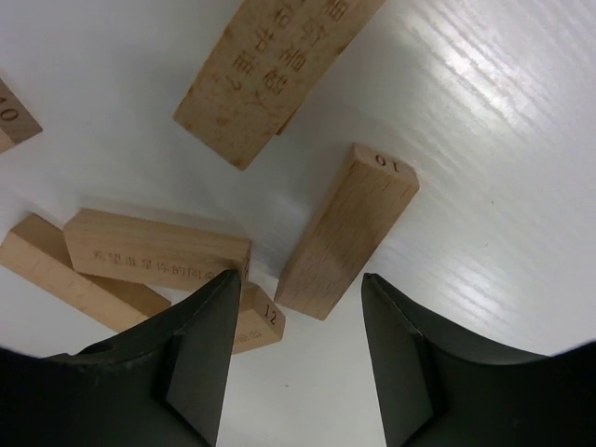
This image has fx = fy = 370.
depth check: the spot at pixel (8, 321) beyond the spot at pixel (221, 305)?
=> yes
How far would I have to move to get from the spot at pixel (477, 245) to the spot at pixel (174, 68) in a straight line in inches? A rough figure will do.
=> 5
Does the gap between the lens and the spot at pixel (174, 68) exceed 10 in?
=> no
